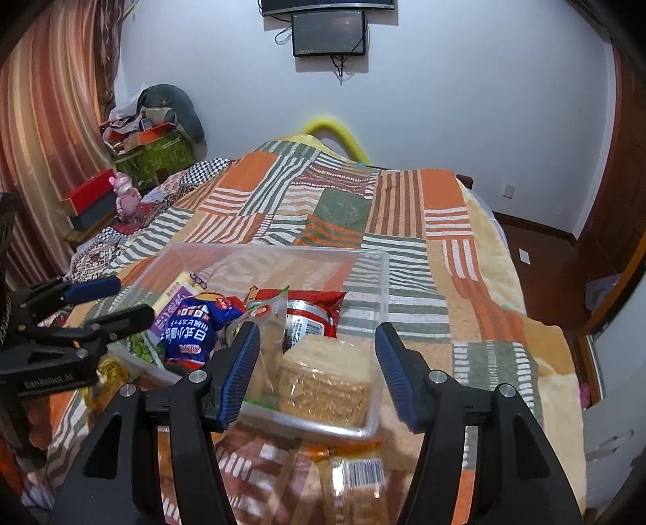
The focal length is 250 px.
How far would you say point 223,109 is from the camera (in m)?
1.334

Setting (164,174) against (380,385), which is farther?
(164,174)

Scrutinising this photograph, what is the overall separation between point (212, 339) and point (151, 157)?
1546 mm

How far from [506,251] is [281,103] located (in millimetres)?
1435

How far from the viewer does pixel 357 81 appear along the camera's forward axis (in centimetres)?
110.0

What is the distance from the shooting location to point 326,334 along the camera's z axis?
0.708 feet

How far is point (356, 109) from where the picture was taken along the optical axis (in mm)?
1220

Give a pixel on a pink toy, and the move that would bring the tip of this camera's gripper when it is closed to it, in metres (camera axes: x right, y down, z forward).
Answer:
[127, 196], offset (-0.820, -0.347, 0.694)

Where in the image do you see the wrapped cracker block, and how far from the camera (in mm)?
(327, 380), 128 mm

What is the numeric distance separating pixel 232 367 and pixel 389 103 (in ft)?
4.941

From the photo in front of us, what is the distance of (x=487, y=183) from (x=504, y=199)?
198 millimetres

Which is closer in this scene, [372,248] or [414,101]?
[372,248]

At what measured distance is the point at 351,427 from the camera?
0.109m

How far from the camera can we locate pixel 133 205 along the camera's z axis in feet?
2.821

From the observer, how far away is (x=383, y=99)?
3.750 ft

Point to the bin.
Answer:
(380,282)

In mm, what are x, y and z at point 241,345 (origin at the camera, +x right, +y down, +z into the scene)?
(-31, 33, 97)

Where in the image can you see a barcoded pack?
(359,481)

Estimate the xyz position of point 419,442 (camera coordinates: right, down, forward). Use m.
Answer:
(0.080, 0.135, 0.146)

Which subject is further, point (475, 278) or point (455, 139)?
point (455, 139)

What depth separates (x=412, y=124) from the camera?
3.938 feet
